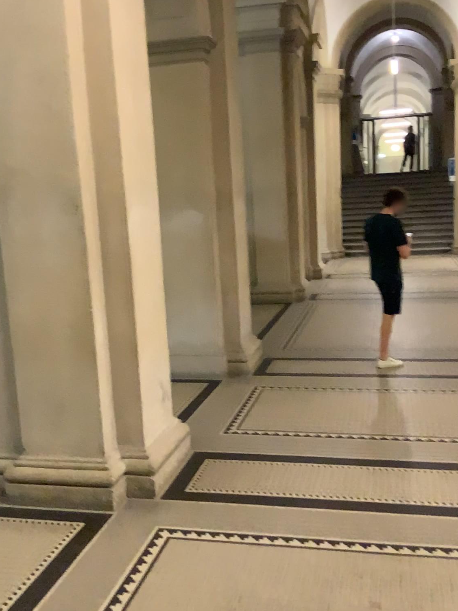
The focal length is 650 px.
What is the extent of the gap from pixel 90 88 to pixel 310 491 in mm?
2676

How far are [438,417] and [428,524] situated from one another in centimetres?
155

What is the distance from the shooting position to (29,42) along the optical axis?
11.7 feet

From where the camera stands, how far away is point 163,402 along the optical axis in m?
4.31

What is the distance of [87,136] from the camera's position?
3.66 m

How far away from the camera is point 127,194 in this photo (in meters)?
3.79

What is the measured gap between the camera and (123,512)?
12.5 ft

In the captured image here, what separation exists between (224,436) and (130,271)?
1657 mm

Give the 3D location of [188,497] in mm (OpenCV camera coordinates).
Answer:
(-246, 1157, 3973)

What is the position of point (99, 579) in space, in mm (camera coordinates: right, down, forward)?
(-618, 1310, 3166)

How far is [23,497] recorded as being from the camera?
3989mm

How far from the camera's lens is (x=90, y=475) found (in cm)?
392

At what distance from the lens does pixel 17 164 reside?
3695mm

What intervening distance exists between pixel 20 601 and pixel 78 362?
130 cm

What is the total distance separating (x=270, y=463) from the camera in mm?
4381

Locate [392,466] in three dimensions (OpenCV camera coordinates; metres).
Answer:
(1.05, 1.03, 4.17)

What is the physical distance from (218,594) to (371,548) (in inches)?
32.3
